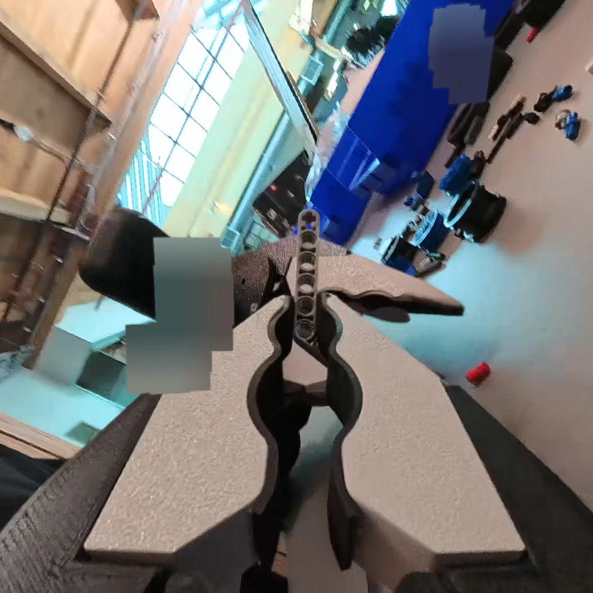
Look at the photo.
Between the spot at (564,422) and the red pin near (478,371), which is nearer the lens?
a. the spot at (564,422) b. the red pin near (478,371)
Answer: a
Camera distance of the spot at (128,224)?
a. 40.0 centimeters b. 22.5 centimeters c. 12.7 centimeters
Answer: b
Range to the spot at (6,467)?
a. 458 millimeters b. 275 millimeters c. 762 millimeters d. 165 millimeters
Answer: b
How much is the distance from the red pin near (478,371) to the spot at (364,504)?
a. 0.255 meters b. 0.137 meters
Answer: b
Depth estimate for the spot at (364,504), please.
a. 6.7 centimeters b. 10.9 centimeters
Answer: a
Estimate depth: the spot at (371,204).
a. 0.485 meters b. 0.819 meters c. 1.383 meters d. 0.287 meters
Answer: b
